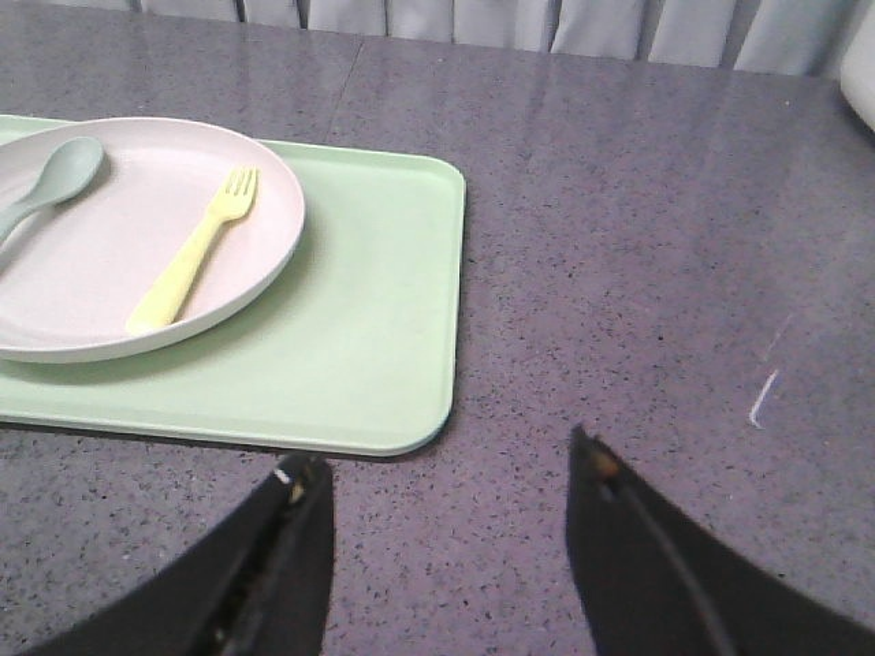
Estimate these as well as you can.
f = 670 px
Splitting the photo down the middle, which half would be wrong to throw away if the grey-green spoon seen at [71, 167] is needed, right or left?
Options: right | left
left
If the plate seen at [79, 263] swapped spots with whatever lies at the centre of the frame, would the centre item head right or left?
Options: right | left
left
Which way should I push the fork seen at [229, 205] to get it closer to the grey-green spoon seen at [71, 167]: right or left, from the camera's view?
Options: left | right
left
